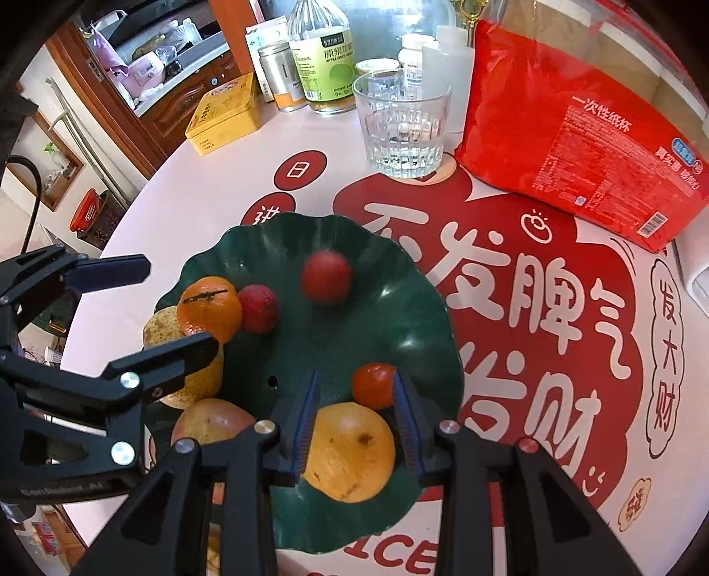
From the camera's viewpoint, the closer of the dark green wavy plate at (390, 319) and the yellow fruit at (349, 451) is the yellow fruit.
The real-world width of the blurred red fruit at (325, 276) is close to 32 mm.
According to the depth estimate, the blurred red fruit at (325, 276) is 163 mm from the camera.
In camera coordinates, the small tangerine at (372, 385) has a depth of 146 mm.
